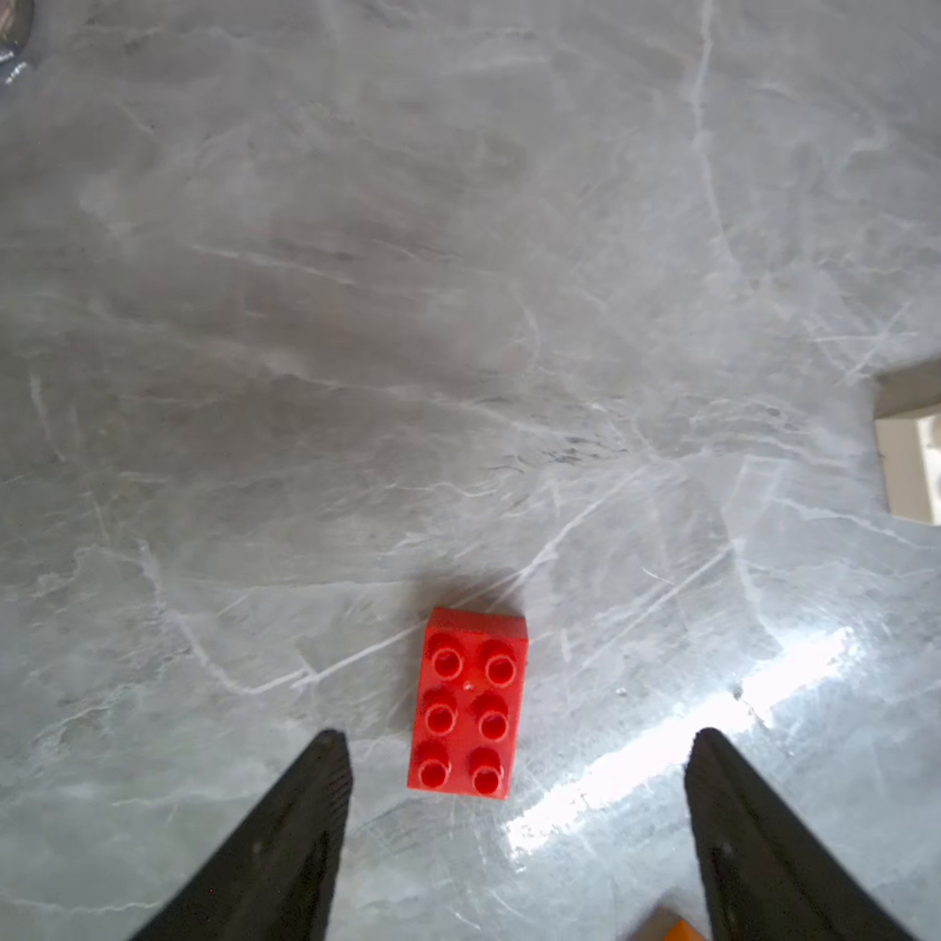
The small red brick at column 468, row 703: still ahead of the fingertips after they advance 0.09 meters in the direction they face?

No

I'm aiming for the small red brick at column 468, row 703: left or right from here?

left

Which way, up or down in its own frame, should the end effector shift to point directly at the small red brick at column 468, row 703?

Down

